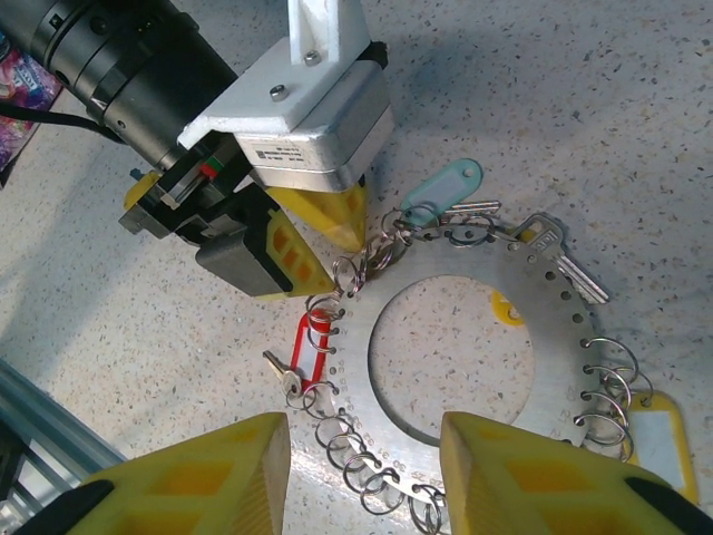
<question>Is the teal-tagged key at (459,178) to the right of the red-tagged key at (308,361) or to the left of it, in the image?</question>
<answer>right</answer>
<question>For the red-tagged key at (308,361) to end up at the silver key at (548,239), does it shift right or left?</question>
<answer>right</answer>
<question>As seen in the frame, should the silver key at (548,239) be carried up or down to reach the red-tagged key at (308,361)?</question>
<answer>down</answer>
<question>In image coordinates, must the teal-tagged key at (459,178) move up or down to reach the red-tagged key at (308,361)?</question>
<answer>down</answer>
